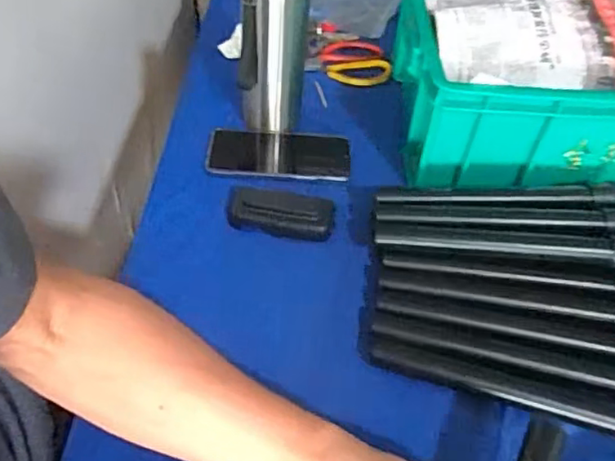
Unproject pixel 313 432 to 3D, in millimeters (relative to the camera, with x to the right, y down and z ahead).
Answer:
(3, 138, 408)

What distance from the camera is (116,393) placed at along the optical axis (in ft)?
1.273

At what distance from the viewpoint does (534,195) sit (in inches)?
23.41

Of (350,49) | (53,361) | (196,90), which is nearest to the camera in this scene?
(53,361)

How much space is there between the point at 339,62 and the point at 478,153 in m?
0.285

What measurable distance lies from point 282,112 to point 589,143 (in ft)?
1.076

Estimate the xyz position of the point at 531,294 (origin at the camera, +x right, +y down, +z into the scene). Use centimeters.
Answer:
(20.4, 5.8, 54.9)

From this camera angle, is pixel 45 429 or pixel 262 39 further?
pixel 262 39

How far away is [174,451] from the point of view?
16.16 inches

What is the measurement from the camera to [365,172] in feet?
2.289

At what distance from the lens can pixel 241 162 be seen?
66.5 cm

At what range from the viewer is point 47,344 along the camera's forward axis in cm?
36.7

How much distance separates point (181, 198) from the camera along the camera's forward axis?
62.1 cm

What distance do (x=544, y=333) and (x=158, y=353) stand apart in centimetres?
33.1

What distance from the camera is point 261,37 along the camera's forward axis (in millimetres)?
612

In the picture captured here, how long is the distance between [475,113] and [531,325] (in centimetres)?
20.6

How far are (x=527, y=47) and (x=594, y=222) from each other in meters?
0.189

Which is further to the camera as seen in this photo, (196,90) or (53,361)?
(196,90)

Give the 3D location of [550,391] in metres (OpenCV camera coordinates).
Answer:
(0.195, 0.129, 0.486)

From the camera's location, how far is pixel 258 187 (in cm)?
64.3

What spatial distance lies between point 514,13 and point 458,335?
0.350m

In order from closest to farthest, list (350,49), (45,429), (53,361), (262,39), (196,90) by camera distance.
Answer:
(53,361) < (45,429) < (262,39) < (196,90) < (350,49)

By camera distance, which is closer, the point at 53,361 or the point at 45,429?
the point at 53,361
